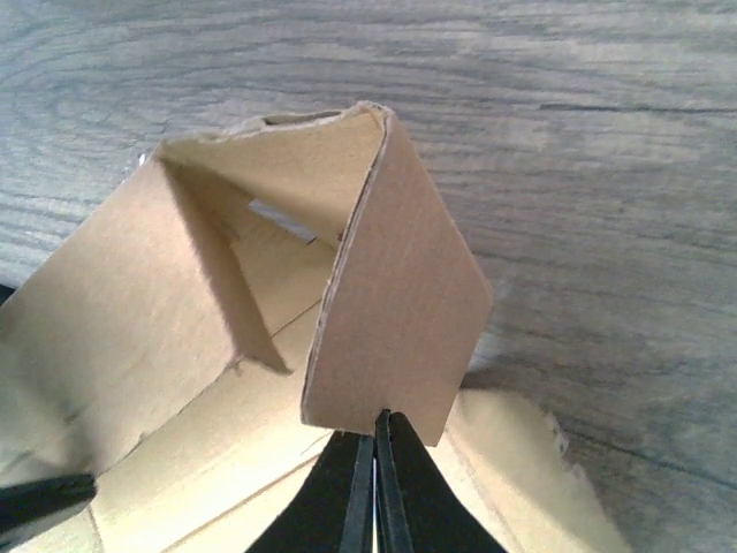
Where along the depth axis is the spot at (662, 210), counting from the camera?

13.5 centimeters.

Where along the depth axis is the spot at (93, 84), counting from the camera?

25.0 centimeters.

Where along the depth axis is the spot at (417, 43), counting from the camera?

17.4 centimeters.

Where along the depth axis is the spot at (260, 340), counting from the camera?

9.8 centimeters.

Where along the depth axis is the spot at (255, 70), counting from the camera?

20.4 centimeters.

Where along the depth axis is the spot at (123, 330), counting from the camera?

9.8 centimeters.

